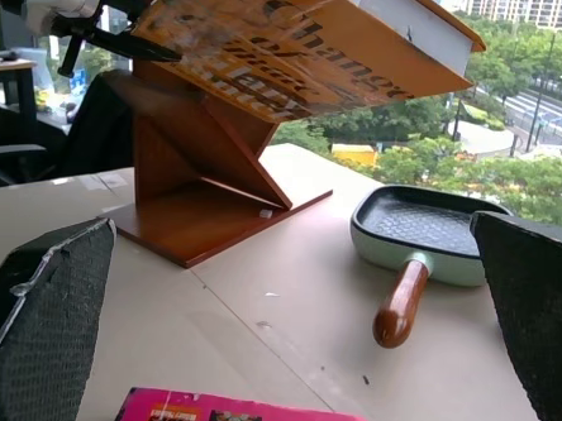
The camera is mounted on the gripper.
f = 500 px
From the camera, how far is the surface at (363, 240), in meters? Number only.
0.516
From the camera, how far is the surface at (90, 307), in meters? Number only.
0.087
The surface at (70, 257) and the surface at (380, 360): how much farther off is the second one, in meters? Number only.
0.319
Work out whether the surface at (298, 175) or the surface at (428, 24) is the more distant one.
surface at (298, 175)
